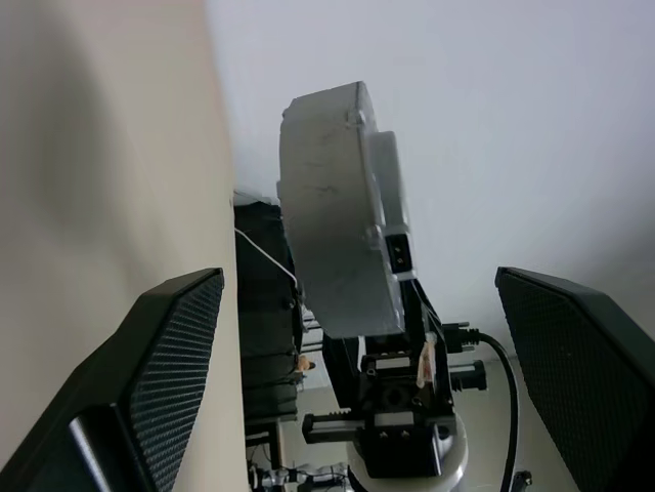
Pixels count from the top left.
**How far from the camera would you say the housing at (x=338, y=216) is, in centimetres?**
Its depth is about 9.8 cm.

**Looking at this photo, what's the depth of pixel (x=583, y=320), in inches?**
2.7 in.

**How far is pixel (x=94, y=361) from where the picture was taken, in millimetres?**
That's 62 mm.

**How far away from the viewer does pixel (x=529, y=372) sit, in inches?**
About 3.6 in.

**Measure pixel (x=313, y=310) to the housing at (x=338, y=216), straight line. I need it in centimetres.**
It's about 2.8 cm.

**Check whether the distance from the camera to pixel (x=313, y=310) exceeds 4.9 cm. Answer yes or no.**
Yes.

